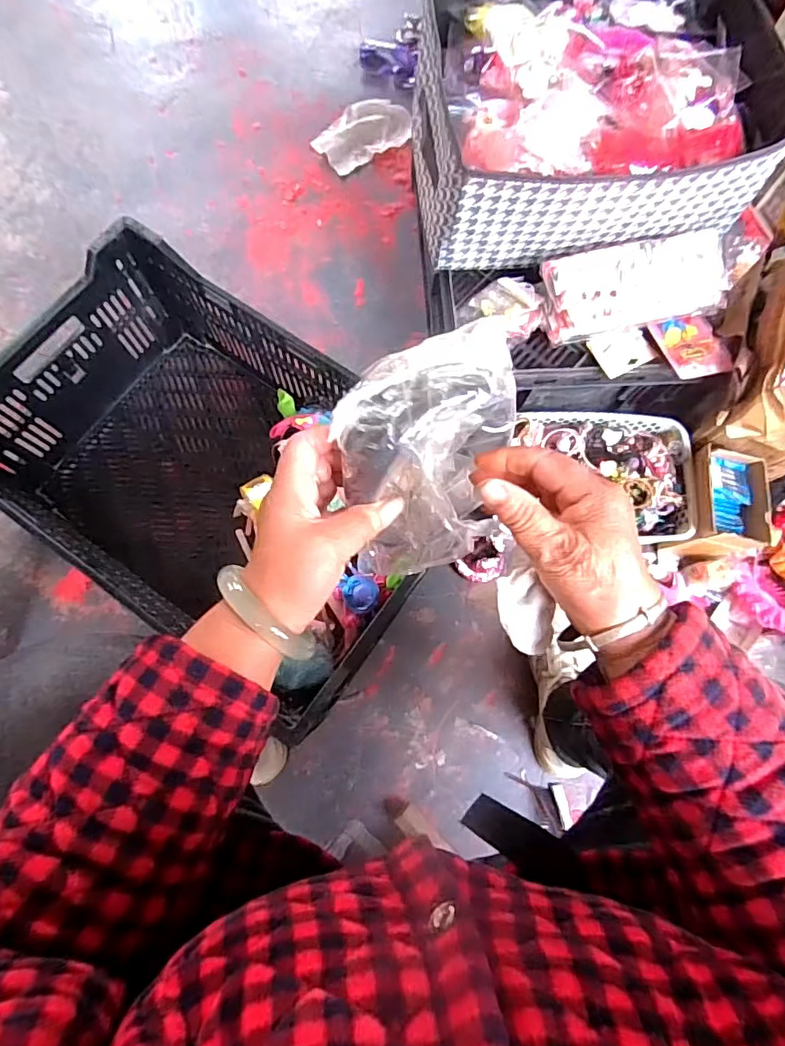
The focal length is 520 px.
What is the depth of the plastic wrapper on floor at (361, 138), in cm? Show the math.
Endpoints: (319, 155), (406, 109)
Real size: about 19.8 cm
Size in the image = sqrt((406 - 319)^2 + (155 - 109)^2) = 98 px
Distance = focal length * real size / size in the image = 520 * 19.8 / 98 = 105.1 cm
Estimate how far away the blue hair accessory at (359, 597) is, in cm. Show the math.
Endpoints: (359, 573), (359, 616)
Real size: about 5.4 cm
Size in the image = 616 - 573 = 43 px
Distance = focal length * real size / size in the image = 520 * 5.4 / 43 = 65.3 cm
